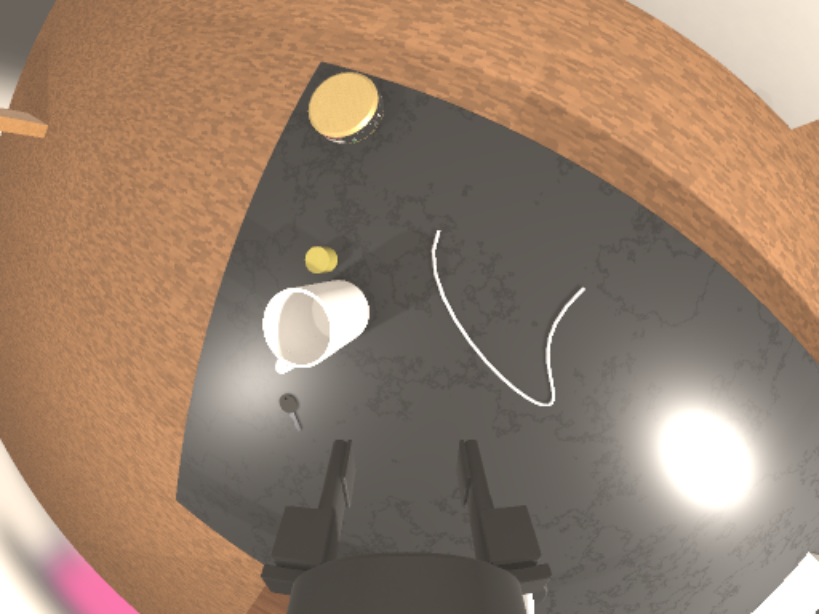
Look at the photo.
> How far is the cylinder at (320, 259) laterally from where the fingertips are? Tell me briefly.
Should be 9.5 cm left.
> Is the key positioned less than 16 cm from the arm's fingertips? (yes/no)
No.
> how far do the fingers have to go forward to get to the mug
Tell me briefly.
Estimated 25.7 cm.
